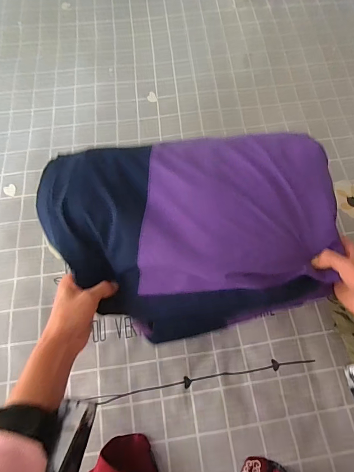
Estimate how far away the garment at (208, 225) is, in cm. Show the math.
Endpoints: (45, 239), (337, 212)
Actual size ≈ 41.4 cm
Apparent size = sqrt((337 - 45)^2 + (239 - 212)^2) = 293 px
Focal length ≈ 330 px
Distance = focal length * actual size / apparent size = 330 * 41.4 / 293 = 46.6 cm
